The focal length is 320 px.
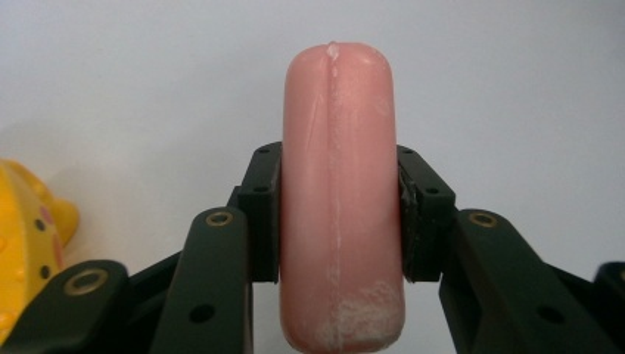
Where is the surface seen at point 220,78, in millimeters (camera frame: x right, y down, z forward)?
(-65, -69, 224)

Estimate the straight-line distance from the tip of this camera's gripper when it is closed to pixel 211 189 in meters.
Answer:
0.114

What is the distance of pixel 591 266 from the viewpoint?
0.200 m

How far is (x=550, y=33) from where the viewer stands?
0.256m

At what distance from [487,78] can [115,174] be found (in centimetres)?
26.6

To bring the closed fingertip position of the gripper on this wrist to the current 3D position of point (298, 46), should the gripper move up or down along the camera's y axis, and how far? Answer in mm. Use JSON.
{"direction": "up", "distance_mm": 92}

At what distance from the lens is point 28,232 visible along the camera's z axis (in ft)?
0.433

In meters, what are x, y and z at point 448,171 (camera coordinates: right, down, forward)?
(0.091, -0.004, 0.213)

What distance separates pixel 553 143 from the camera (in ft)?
0.740

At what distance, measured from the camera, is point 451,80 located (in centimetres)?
23.6

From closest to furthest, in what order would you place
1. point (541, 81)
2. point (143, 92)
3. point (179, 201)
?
point (179, 201) < point (143, 92) < point (541, 81)

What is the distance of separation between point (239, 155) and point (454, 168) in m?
0.143

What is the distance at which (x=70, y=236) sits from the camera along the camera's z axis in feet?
0.592

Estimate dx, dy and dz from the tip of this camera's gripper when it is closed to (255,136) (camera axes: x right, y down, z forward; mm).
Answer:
(-42, -22, 104)

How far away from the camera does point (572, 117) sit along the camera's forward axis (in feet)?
0.766

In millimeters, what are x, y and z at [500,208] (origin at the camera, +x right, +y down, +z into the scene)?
(123, 21, 208)

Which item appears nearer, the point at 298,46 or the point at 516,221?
the point at 516,221

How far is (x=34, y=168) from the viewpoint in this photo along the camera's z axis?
195 millimetres

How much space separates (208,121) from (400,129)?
0.130 m

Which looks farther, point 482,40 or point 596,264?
point 482,40

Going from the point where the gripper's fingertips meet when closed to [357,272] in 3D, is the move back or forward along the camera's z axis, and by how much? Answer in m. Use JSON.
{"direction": "back", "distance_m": 0.036}

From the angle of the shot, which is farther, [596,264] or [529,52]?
[529,52]

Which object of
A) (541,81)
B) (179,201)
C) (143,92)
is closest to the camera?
(179,201)

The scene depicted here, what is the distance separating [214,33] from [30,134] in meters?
0.137

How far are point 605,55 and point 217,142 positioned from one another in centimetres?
30.8

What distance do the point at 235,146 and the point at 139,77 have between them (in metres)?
0.086

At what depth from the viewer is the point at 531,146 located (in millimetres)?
224
